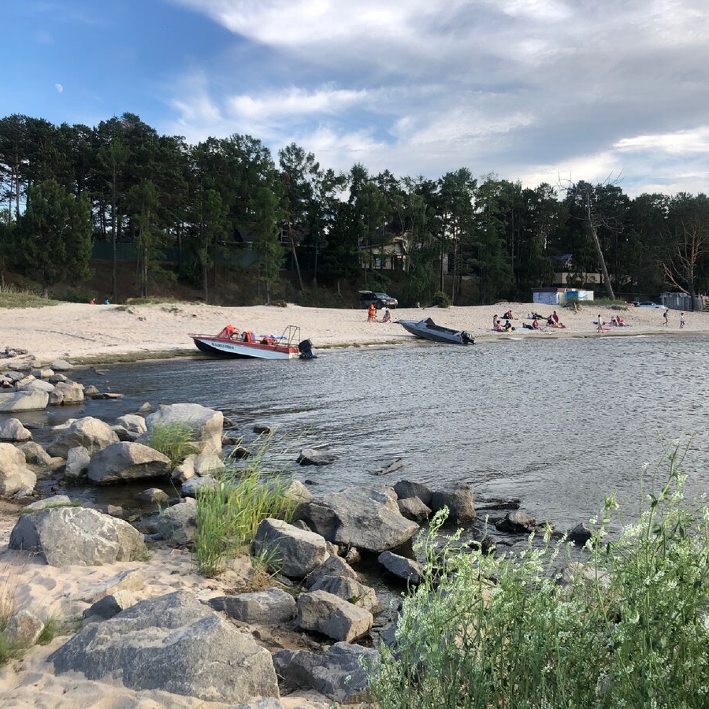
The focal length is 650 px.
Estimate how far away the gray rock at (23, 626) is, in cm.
485.9
